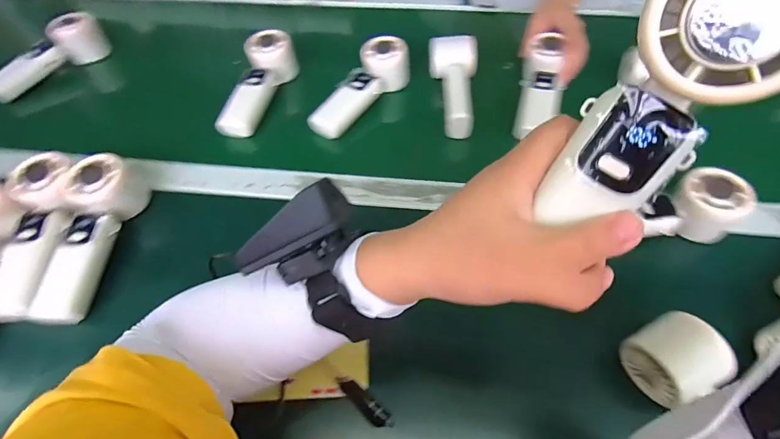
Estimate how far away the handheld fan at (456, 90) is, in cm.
52.7
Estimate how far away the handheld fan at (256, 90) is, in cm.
55.0
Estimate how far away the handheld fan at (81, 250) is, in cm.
40.7
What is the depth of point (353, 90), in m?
0.502
